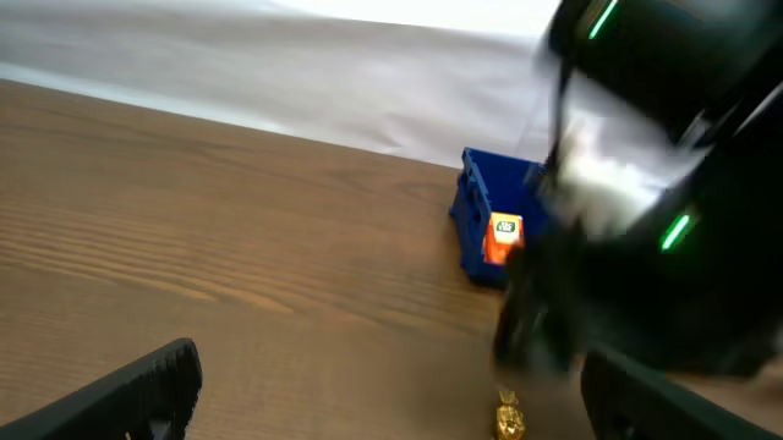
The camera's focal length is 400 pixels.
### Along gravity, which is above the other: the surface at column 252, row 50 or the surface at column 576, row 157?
The surface at column 576, row 157

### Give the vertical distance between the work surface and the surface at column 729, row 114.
0.23 meters

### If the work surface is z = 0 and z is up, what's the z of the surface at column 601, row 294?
0.15 meters

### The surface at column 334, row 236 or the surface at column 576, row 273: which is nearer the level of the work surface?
The surface at column 334, row 236

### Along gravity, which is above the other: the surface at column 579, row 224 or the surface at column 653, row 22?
The surface at column 653, row 22

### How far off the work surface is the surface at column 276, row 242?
0.00 meters

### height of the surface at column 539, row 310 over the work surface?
0.13 meters

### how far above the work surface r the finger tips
0.16 meters

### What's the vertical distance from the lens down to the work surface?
0.25 meters

